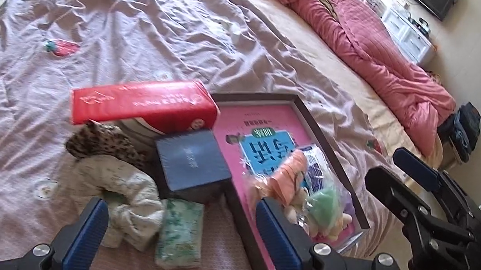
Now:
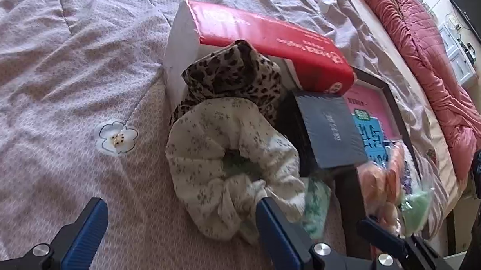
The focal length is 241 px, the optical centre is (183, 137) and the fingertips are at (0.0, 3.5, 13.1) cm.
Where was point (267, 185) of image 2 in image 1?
[129, 208]
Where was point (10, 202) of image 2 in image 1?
out of view
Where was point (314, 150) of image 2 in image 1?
[167, 178]
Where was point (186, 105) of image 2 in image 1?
[77, 163]
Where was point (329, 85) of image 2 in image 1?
[189, 124]
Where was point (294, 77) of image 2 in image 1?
[150, 128]
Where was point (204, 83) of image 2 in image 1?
[77, 150]
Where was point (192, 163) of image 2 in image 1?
[83, 199]
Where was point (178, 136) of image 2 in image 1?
[74, 183]
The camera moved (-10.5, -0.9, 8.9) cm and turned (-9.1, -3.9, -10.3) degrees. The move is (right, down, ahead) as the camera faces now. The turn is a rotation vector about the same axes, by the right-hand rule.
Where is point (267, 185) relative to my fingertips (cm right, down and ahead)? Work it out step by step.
Same point in image 1: (129, 208)
Lens distortion: too large to triangulate
Estimated depth ≈ 15.6 cm
Right of the camera ≈ 5.7 cm
Down from the camera ≈ 3.3 cm
Offset = (right, down, depth) - fingertips = (5.7, 3.3, 15.6) - (0.0, 3.5, 13.1) = (5.7, -0.2, 2.5) cm
Would the fingertips close on that exact spot? no
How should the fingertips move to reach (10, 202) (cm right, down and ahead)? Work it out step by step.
Same point in image 1: out of view, so can't triangulate
Estimated depth ≈ 13.6 cm
Right of the camera ≈ -12.5 cm
Down from the camera ≈ 4.7 cm
Offset = (right, down, depth) - fingertips = (-12.5, 4.7, 13.6) - (0.0, 3.5, 13.1) = (-12.5, 1.2, 0.5) cm
Would the fingertips close on that exact spot? no
